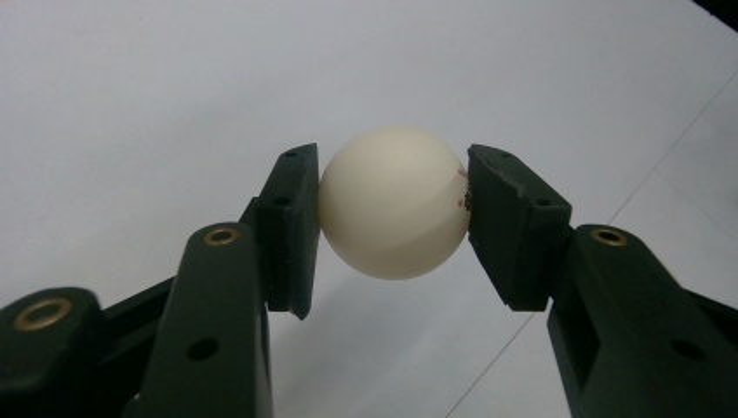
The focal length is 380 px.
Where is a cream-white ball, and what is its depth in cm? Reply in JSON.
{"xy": [394, 202], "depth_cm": 10.1}
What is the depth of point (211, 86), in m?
0.202
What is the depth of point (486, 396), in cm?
15.8
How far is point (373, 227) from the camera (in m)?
0.103
